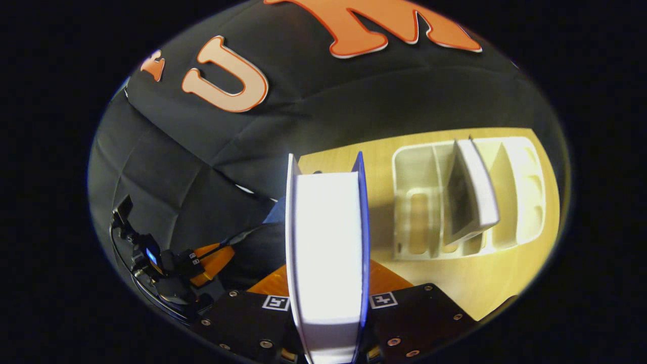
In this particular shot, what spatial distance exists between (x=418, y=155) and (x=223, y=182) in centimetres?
84.5

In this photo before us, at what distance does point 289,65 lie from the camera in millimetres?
263

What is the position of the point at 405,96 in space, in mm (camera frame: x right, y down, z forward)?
(208, -261, 318)

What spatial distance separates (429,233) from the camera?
1.106 ft

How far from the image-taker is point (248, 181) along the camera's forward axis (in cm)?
84.8

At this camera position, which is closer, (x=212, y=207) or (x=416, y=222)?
(x=416, y=222)

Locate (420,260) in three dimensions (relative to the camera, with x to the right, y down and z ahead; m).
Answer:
(0.239, 0.211, 0.315)

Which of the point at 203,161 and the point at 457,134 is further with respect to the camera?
the point at 203,161

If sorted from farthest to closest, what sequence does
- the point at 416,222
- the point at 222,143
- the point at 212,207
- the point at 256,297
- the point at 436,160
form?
the point at 212,207 → the point at 222,143 → the point at 416,222 → the point at 436,160 → the point at 256,297

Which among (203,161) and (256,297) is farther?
(203,161)

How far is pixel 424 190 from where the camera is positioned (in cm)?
39.5

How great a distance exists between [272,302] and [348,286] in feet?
0.148

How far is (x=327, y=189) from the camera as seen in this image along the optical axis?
0.313 ft

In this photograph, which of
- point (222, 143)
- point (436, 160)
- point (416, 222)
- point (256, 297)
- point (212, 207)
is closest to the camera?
point (256, 297)

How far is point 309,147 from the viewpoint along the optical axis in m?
0.697

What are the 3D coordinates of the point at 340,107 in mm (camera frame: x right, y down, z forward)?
(44, -254, 413)

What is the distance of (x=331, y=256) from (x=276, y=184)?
89.9 centimetres

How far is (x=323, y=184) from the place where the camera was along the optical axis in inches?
3.80

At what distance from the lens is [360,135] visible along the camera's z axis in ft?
1.830

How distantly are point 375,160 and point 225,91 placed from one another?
22.25 inches

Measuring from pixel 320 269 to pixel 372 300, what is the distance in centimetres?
3.7

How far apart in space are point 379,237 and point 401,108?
41.3 centimetres

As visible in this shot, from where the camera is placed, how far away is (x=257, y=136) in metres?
0.577
